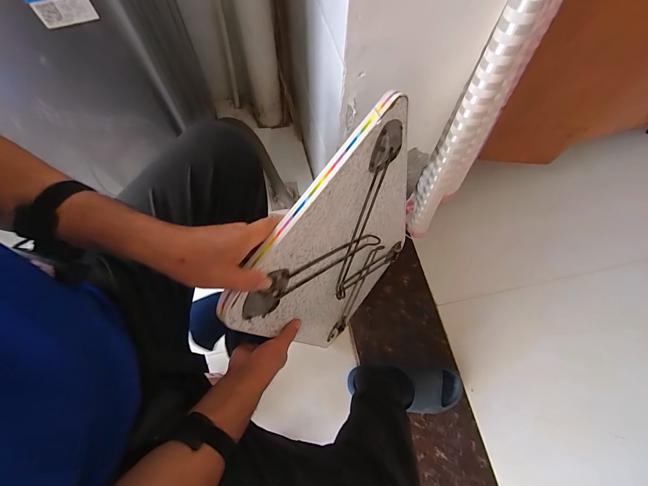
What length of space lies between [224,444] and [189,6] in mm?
1106

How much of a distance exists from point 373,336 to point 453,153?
53.4 centimetres

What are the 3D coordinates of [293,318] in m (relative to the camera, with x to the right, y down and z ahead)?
(-0.053, 0.130, 0.534)

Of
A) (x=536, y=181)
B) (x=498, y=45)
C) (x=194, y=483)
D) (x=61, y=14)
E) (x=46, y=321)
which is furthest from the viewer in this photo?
(x=536, y=181)

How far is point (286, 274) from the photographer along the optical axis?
1.375ft

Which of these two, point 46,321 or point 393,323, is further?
point 393,323

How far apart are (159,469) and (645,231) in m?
1.474

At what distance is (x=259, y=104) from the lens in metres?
1.137

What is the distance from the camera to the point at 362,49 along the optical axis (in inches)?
18.93

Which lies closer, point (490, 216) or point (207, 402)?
point (207, 402)

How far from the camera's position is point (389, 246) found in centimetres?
78.3

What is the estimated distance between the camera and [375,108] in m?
0.399

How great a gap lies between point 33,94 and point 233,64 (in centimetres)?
60.8

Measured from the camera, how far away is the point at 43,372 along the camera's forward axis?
0.843 feet

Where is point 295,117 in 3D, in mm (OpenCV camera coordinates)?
(-105, -466, 1157)

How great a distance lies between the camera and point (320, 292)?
58.6cm

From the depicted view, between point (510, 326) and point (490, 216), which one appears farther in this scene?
point (490, 216)

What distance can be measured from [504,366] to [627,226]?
64.4cm

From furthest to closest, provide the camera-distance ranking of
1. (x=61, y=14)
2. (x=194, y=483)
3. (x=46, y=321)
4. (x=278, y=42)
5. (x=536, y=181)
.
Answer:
(x=536, y=181)
(x=278, y=42)
(x=61, y=14)
(x=194, y=483)
(x=46, y=321)

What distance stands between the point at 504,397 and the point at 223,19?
1.415 metres

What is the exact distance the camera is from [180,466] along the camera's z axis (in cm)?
32.6

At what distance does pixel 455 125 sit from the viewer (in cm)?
60.6

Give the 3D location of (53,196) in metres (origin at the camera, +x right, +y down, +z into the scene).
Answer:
(-0.265, -0.045, 0.305)
